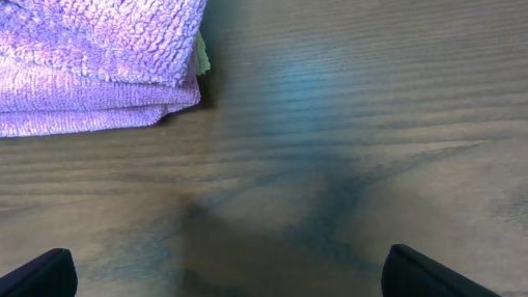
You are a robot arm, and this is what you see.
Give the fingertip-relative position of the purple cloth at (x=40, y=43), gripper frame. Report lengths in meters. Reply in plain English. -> The move is 0.077 meters left, 0.048 meters up and 0.078 meters forward.
